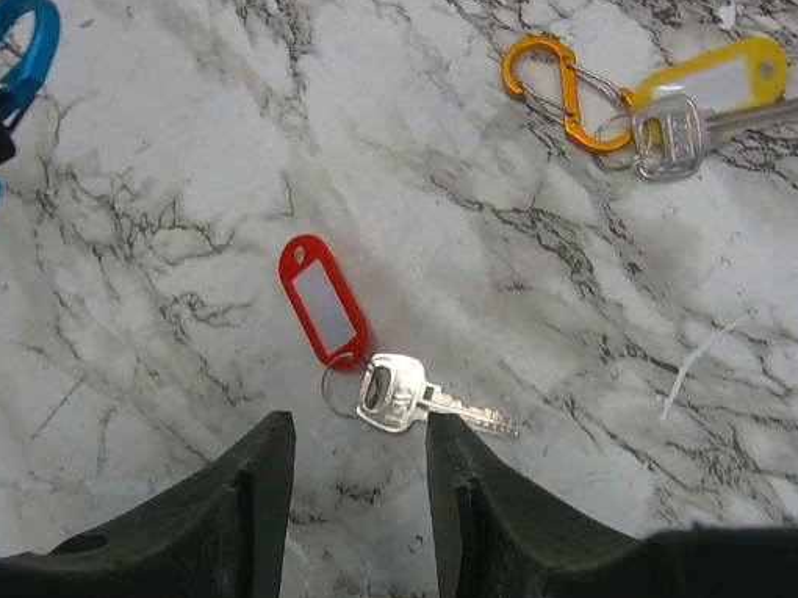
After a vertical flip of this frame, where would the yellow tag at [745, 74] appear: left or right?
right

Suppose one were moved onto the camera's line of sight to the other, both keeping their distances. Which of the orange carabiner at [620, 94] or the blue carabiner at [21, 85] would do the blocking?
the blue carabiner

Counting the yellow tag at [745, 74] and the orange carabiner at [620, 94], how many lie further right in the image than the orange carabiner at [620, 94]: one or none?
one

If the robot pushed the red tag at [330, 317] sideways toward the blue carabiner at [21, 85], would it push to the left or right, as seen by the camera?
left

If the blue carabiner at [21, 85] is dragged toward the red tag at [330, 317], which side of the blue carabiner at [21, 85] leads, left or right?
right

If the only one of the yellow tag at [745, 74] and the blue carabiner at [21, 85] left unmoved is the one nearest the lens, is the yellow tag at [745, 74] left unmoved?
no

